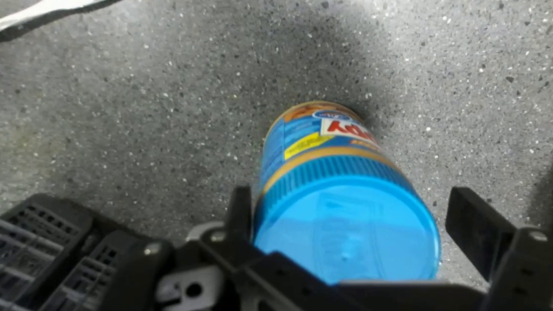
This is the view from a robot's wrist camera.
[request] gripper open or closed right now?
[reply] Open
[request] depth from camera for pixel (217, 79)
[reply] 0.239 m
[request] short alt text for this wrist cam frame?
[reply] Blue-lidded jar between gripper fingers
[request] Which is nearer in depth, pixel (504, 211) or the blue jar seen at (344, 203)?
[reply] the blue jar seen at (344, 203)
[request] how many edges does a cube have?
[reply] 12 edges
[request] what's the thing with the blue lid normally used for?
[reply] It's a jar for storing food, most likely a spread like peanut butter.
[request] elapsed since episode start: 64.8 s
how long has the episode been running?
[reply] It has been running for 64.8 s.
